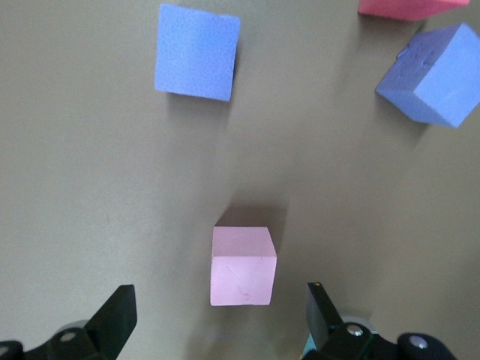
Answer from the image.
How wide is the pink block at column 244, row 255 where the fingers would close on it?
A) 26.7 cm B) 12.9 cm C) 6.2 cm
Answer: C
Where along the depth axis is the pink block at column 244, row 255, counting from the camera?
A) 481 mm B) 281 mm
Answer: B
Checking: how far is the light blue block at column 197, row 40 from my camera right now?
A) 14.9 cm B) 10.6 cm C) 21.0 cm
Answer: C
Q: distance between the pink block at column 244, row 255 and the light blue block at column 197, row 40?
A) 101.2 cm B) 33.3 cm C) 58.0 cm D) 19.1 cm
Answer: D
